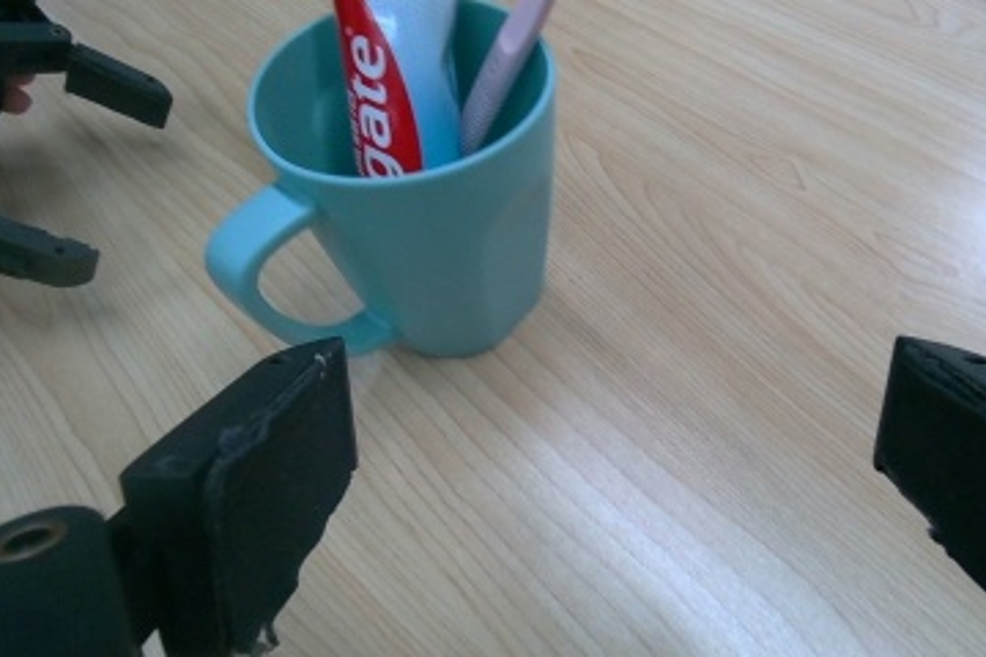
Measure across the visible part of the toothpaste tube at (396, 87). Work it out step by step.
True size ≈ 3.0 cm
Edge pixels: (348, 89), (452, 86)
Size in pixels = √((452 - 348)² + (89 - 86)²) = 104 px
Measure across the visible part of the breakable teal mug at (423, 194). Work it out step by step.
True size ≈ 8.1 cm
Edge pixels: (276, 176), (548, 211)
Size in pixels = √((548 - 276)² + (211 - 176)²) = 274 px
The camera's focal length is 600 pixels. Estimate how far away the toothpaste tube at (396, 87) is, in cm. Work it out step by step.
Depth = focal length · true size / size in pixels = 600 · 3.0 / 104 = 17.3 cm
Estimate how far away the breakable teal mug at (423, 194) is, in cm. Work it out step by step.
Depth = focal length · true size / size in pixels = 600 · 8.1 / 274 = 17.7 cm
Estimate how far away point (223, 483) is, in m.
0.060
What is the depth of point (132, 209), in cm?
28.3
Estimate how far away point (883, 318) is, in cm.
24.0
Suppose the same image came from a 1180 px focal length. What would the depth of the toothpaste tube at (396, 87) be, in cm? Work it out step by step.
Depth = focal length · true size / size in pixels = 1180 · 3.0 / 104 = 34.0 cm
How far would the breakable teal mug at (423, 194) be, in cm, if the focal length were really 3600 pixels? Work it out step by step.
Depth = focal length · true size / size in pixels = 3600 · 8.1 / 274 = 106.4 cm
